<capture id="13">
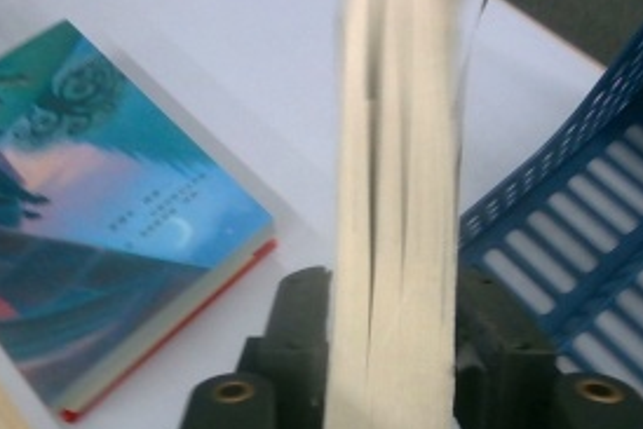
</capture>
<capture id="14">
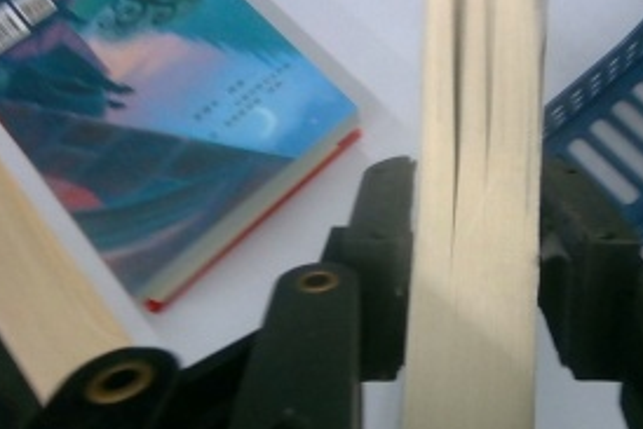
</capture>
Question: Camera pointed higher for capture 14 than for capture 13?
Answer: no

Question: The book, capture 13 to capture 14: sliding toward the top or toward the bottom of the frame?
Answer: toward the top

